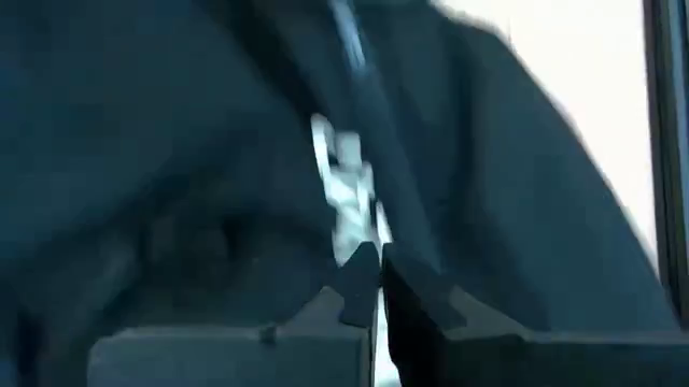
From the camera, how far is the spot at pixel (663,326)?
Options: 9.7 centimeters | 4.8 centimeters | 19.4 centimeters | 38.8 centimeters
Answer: 19.4 centimeters
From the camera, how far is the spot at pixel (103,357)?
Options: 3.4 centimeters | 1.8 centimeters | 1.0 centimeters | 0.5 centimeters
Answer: 3.4 centimeters
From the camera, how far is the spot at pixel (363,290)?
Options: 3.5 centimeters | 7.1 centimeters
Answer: 7.1 centimeters
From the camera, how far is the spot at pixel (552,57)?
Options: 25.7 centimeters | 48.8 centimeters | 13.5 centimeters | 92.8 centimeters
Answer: 25.7 centimeters
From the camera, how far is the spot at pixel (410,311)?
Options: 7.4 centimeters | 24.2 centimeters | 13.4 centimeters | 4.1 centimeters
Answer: 7.4 centimeters
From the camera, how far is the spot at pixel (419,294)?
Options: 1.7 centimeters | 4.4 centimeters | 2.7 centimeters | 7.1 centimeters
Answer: 7.1 centimeters
